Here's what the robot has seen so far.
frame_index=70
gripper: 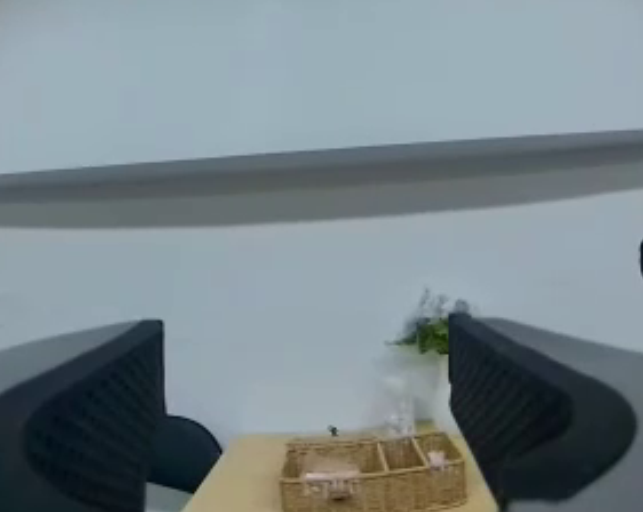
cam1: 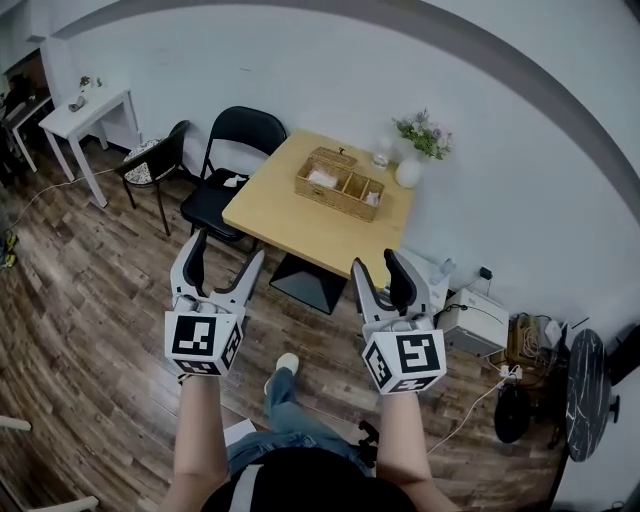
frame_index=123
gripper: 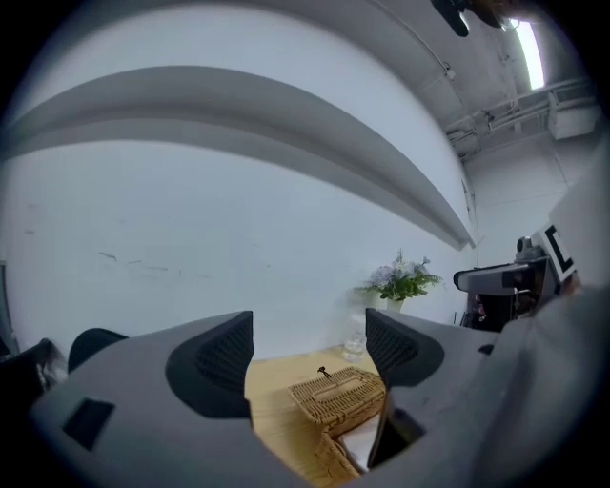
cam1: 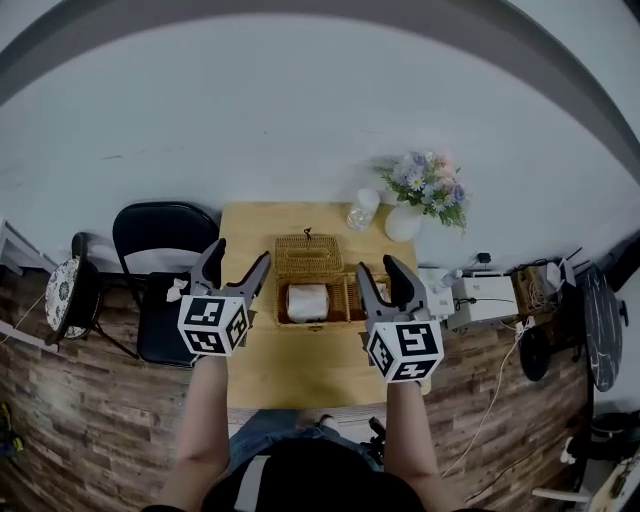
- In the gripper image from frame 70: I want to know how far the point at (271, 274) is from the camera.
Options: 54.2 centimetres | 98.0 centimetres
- 98.0 centimetres
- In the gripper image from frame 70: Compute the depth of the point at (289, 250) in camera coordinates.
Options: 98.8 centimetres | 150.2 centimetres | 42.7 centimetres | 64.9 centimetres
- 98.8 centimetres
